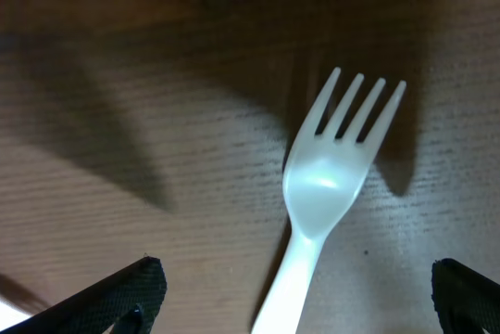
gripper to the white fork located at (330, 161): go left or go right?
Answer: Should be right.
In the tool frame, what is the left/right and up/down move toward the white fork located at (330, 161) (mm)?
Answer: The sideways and vertical offset from the gripper's axis to the white fork located at (330, 161) is 12 mm to the right and 32 mm up.
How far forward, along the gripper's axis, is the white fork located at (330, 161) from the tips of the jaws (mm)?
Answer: Approx. 15 mm.
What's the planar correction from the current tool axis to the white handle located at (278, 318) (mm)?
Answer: You'd move 7 mm to the left and 60 mm down.
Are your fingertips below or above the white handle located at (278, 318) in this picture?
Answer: In the picture, the fingertips are above the white handle located at (278, 318).
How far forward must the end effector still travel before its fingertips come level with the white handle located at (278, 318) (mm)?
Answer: I'd say 29 mm.
